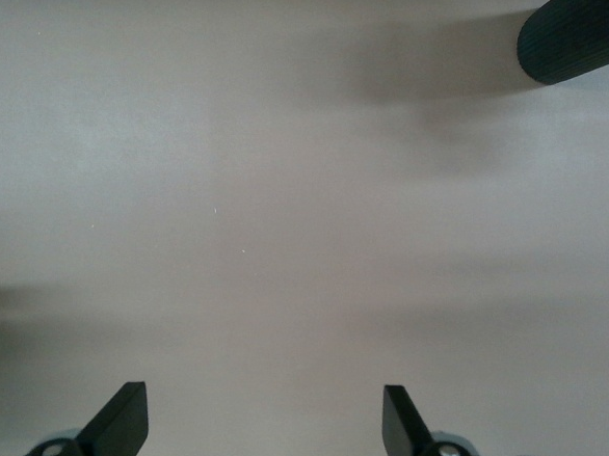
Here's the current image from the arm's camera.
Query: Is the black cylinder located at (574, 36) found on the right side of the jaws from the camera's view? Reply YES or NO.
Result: YES
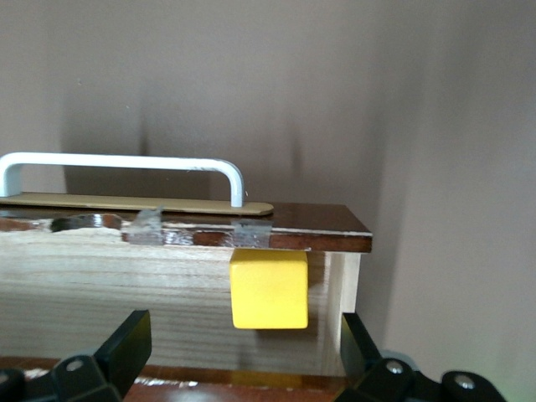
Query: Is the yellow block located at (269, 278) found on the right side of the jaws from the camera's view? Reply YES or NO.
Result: YES
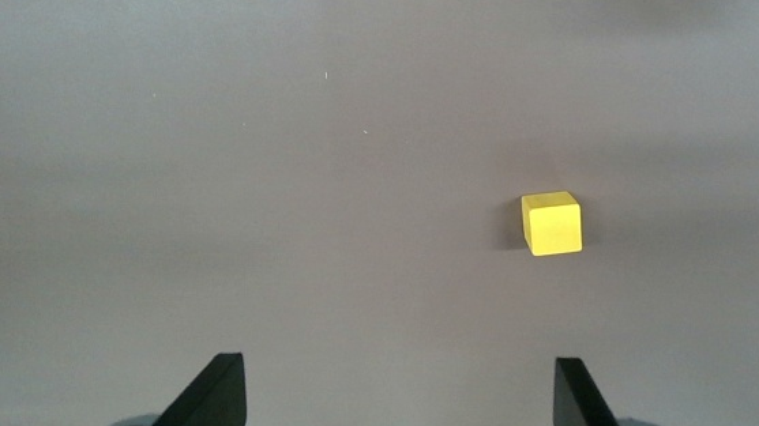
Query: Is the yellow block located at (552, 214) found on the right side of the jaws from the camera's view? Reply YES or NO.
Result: YES
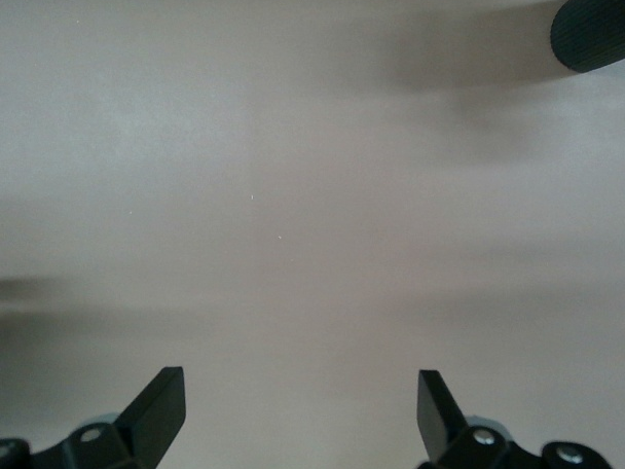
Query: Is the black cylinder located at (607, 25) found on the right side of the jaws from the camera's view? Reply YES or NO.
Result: YES
